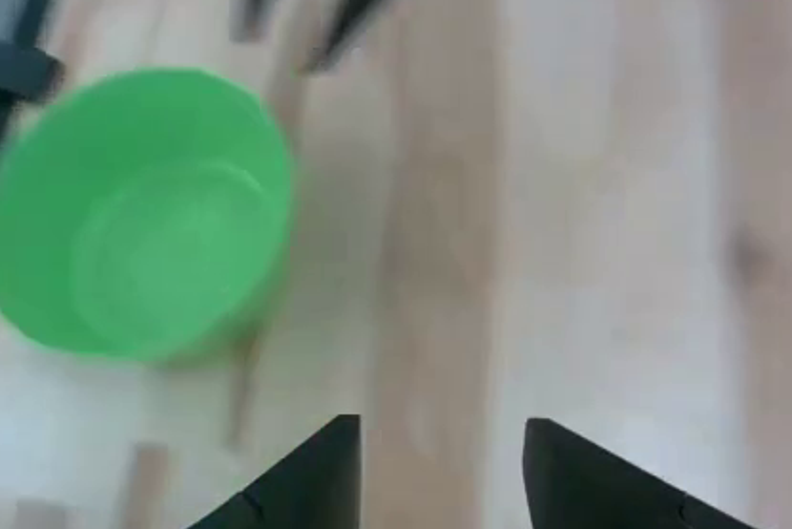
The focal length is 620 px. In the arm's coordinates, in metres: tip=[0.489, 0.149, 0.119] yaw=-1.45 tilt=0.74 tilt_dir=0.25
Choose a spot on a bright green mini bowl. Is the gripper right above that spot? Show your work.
Bright green mini bowl: pixel (136, 207)
Where the gripper would land: (461, 509)
Gap right in the image ≈ -0.135 m
Gap up in the image ≈ 0.126 m
Image right, in the arm's axes = (cos(yaw), sin(yaw)) = (cos(-1.45), sin(-1.45)) = (0.121, -0.993)
Image up, in the arm's axes = (-sin(yaw), cos(yaw)) = (0.993, 0.121)
Move = gap right × image right + gap up × image up = -0.135 × (0.121, -0.993) + 0.126 × (0.993, 0.121) = (0.109, 0.149) m
Goal = tip + move = (0.489, 0.149) + (0.109, 0.149) = (0.598, 0.298) m
Length of the move = √(0.109² + 0.149²) = 0.185 m
Lined up (within 0.02 m)? 0.185 ≥ 0.02, so no
